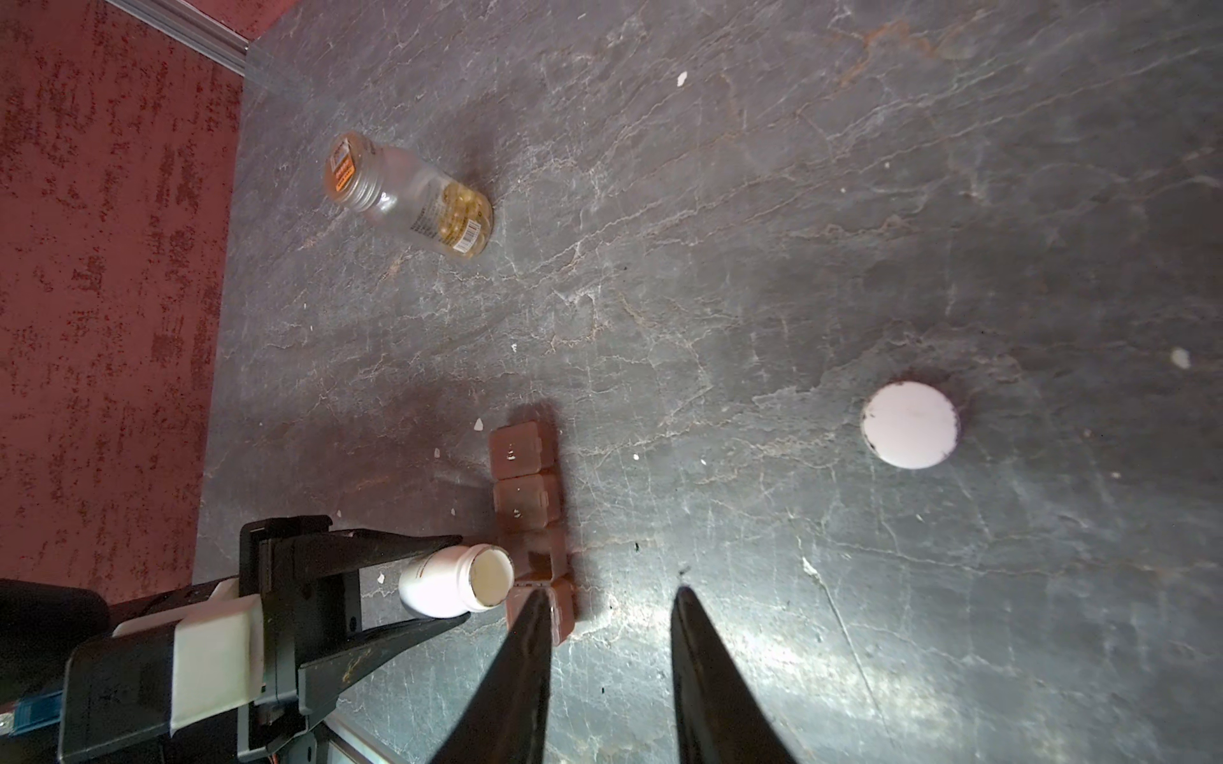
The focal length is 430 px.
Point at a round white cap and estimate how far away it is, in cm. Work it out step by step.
Pixel: (909, 425)
Endpoints: (903, 468), (917, 382)
Size in pixels = sqrt((917 - 903)^2 + (468 - 382)^2) = 87 px
Physical size ≈ 3.2 cm
Distance = focal length * physical size / size in pixels = 430 * 3.2 / 87 = 15.8 cm
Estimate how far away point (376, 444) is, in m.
0.369
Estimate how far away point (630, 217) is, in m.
0.254
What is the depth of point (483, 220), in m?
0.306
